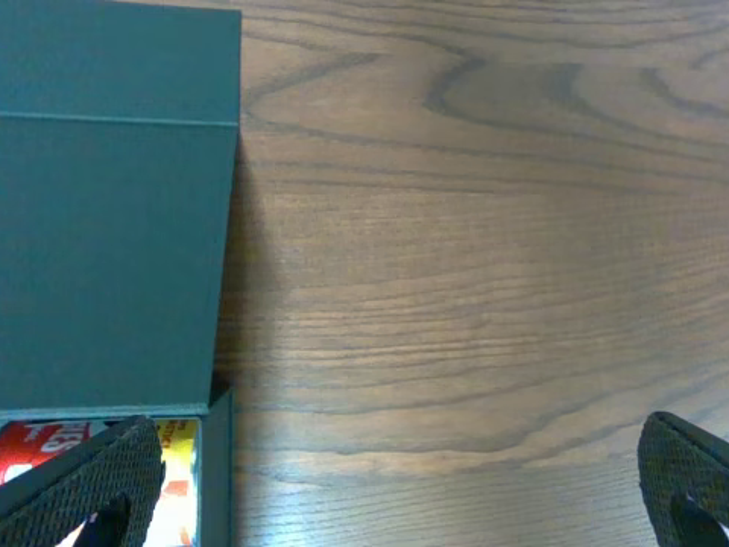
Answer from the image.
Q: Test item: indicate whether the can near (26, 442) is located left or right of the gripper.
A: Left, no doubt.
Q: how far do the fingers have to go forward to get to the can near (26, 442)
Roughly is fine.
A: Estimated 11 cm.
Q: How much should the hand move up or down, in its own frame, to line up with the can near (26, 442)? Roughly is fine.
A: You'd move 10 cm down.
